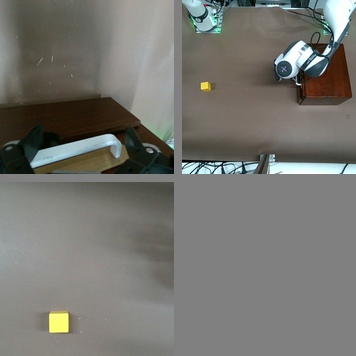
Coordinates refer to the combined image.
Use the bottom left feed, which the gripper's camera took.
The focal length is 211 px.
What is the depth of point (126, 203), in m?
0.573
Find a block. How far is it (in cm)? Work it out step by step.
Position in the image: (58, 322)
Opposite edges: (48, 322), (69, 322)
Span in the image = 69 - 48 = 21 px
Physical span ≈ 5.3 cm
Distance from the camera = focal length · physical span / span in the image = 211 · 5.3 / 21 = 53.3 cm
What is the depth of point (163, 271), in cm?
58.5
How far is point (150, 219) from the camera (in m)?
0.576
